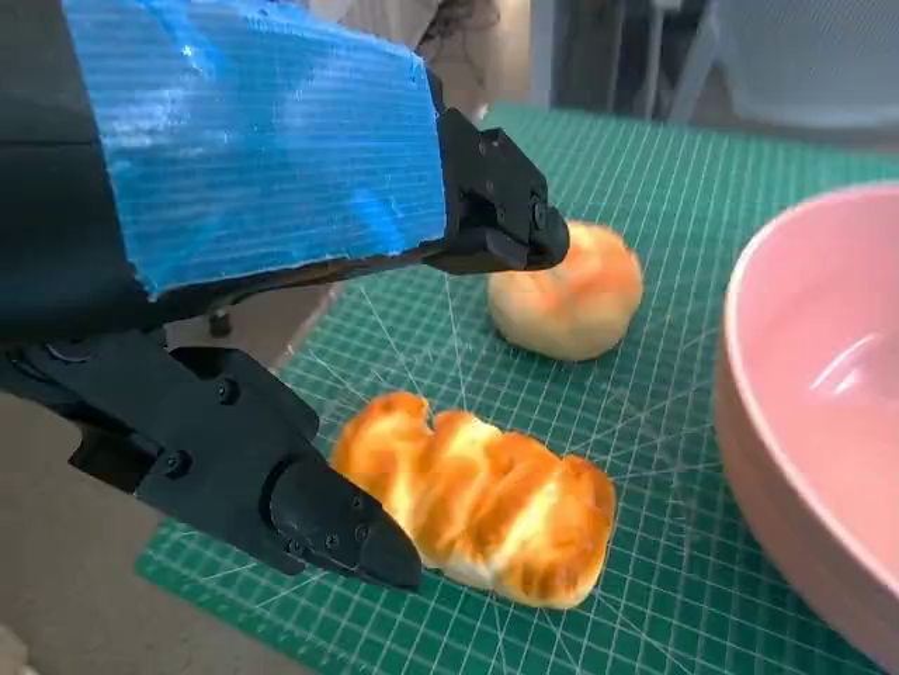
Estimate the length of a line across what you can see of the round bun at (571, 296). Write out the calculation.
Actual size ≈ 7.9 cm
Opposite edges: (507, 341), (635, 254)
Apparent size = √((635 - 507)² + (341 - 254)²) = 155 px
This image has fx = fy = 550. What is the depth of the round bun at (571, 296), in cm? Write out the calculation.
Distance = focal length · actual size / apparent size = 550 · 7.9 / 155 = 28.0 cm
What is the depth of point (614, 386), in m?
0.28
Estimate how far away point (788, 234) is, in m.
0.22
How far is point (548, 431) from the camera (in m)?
0.26
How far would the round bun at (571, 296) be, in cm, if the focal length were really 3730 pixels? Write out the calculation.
Distance = focal length · actual size / apparent size = 3730 · 7.9 / 155 = 190.1 cm
